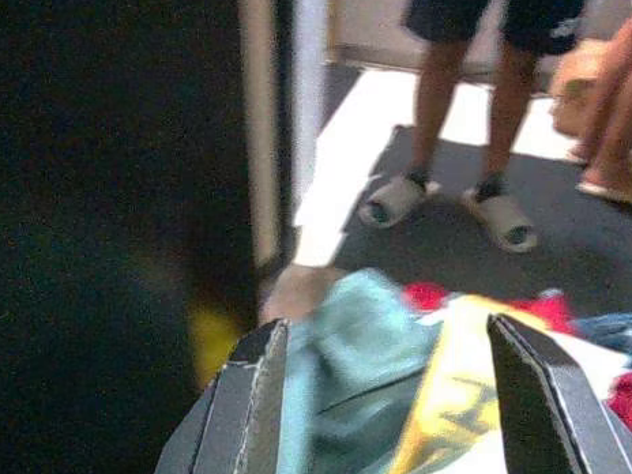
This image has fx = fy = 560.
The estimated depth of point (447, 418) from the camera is 0.181 m.
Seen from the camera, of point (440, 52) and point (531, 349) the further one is point (440, 52).
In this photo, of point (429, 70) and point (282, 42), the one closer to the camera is point (282, 42).
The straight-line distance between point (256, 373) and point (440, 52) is 1.249 m.
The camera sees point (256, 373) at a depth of 0.086 m.
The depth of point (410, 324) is 0.235 m.
